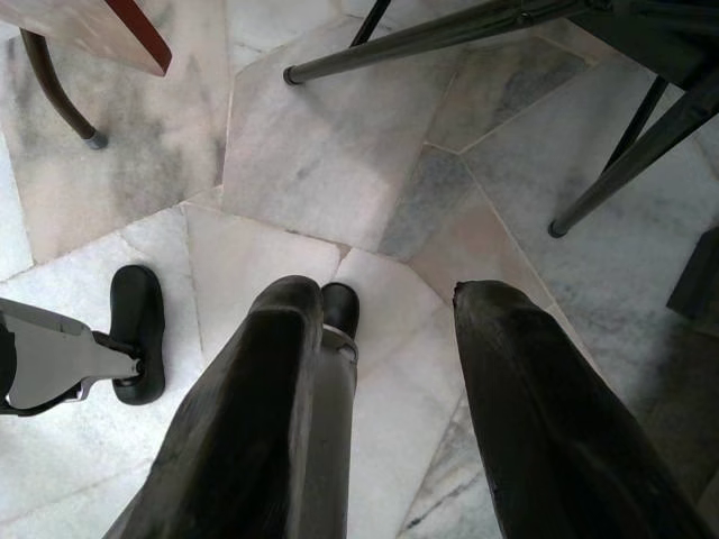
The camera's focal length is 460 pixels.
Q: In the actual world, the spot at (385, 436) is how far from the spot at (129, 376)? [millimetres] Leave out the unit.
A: 353
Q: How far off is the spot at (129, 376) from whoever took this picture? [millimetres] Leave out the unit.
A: 572
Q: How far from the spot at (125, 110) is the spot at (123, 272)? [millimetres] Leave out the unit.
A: 233
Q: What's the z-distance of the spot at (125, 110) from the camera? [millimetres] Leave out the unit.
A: 647
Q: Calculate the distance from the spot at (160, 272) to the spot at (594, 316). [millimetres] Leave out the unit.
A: 629
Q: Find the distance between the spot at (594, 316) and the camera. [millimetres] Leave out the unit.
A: 649
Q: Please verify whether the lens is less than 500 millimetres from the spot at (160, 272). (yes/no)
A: No
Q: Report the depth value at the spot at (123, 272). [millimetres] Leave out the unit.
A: 633
